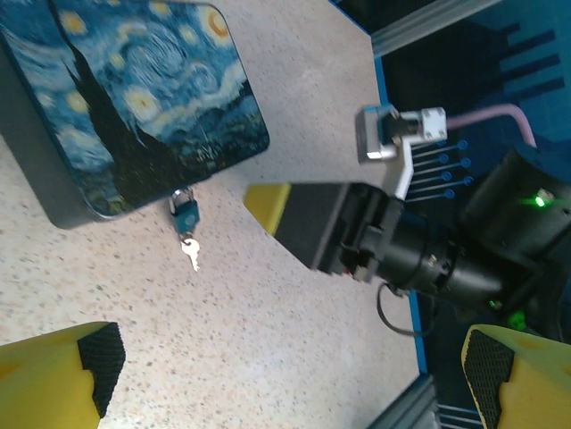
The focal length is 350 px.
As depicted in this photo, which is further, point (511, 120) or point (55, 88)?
point (511, 120)

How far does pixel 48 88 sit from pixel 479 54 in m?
0.741

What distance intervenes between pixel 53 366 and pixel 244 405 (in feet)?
1.045

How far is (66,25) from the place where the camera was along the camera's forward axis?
0.195 m

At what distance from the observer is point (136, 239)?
28.6 centimetres

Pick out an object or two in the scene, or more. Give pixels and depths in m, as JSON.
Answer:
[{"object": "box", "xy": [135, 99], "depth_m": 0.221}]

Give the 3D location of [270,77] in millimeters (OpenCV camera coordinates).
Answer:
(-19, -180, 456)

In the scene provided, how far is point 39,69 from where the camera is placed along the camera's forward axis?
182mm

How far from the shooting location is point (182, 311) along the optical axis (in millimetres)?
308

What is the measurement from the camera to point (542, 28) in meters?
0.605

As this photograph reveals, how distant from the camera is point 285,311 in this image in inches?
16.11

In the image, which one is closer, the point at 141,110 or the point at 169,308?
the point at 141,110

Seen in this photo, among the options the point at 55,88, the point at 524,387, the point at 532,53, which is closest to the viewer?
the point at 524,387

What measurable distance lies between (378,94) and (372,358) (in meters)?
0.518

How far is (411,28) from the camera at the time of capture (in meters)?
0.725

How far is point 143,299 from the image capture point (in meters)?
0.283

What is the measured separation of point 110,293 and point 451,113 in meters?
0.699

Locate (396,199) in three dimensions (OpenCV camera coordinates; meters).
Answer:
(0.071, -0.009, 0.220)
